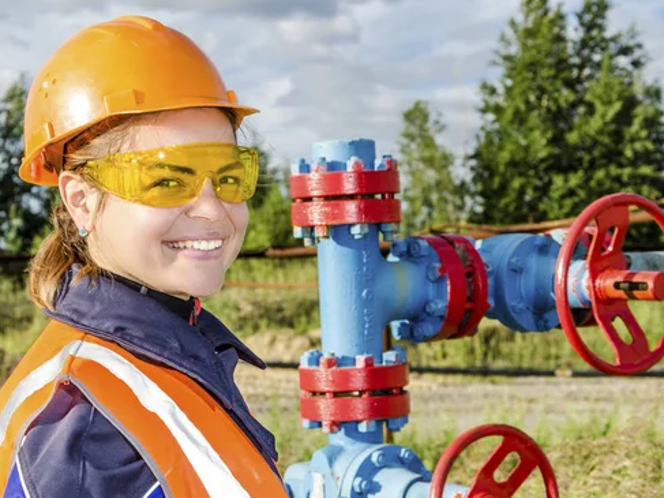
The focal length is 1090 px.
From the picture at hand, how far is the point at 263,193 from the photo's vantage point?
20598 mm

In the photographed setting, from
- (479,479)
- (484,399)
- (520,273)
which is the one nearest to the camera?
(479,479)

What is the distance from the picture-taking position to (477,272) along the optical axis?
2.92 metres

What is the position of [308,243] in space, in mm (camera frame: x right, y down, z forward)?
(-60, -14, 2838)

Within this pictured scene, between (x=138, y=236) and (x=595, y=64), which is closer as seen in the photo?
(x=138, y=236)

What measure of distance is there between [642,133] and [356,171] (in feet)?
74.1

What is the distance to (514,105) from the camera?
82.0 ft

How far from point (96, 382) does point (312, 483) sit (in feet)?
4.92

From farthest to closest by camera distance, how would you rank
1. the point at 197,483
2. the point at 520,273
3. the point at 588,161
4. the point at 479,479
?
1. the point at 588,161
2. the point at 520,273
3. the point at 479,479
4. the point at 197,483

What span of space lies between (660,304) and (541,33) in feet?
54.7

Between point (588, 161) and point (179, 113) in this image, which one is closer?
point (179, 113)

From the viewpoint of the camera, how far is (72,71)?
5.30ft

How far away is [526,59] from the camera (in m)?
25.1

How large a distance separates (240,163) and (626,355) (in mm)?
1397

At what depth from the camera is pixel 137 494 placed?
137cm

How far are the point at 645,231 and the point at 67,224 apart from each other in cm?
2171

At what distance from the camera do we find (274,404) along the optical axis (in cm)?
512

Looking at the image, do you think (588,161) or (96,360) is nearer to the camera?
(96,360)

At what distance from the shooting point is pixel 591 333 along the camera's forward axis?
9068mm

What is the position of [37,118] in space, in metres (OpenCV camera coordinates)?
(-0.45, -0.20, 1.66)

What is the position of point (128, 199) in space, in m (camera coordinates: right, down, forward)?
(-0.29, -0.07, 1.55)

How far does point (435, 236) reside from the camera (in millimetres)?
2985

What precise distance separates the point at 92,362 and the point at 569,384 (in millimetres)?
6931
